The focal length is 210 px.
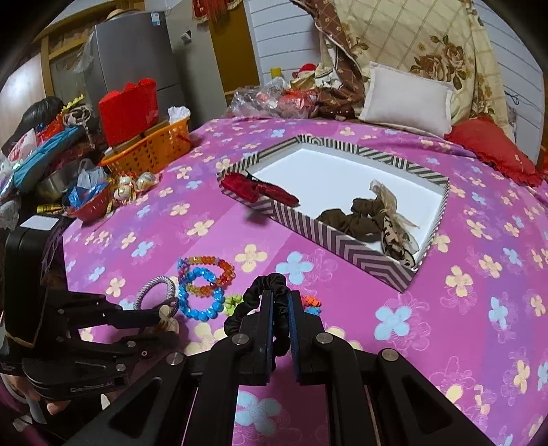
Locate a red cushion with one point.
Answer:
[490,151]

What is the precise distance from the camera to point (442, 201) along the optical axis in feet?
0.825

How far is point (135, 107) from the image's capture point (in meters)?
0.411

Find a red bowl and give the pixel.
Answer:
(91, 206)

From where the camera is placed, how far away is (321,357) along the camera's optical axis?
73mm

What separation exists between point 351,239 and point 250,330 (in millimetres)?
137

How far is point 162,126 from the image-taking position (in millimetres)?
512

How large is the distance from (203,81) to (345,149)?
5.194 ft

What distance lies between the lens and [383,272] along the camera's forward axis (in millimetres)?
182

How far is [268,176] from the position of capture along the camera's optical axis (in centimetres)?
37.8

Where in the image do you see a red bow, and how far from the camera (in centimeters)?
[257,190], 25.4 centimeters

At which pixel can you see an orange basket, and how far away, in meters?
(151, 151), 0.504 meters

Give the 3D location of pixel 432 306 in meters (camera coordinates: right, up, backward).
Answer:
(0.153, -0.061, -0.160)

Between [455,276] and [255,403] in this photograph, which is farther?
[455,276]

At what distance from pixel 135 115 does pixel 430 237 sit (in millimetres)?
724

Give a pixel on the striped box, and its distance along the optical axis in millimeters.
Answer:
(339,247), 211 millimeters

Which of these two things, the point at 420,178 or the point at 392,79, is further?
the point at 392,79

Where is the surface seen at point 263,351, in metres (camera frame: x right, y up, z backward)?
(-0.005, -0.041, -0.075)

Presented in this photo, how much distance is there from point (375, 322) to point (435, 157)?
0.468 meters

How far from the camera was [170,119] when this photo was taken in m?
0.526

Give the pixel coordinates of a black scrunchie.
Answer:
(265, 286)

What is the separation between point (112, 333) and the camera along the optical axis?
0.611 feet

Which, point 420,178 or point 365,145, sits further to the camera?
point 365,145
